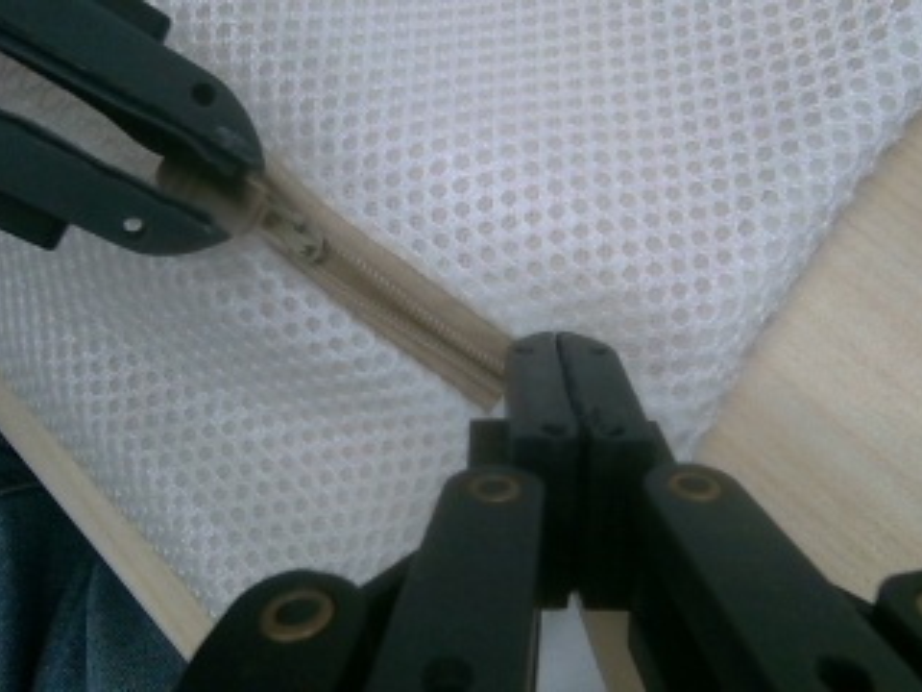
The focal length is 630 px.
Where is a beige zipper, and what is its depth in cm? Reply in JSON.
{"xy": [370, 281], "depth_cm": 11.5}
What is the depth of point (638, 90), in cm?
11.8
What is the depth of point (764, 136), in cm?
11.1
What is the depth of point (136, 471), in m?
0.120
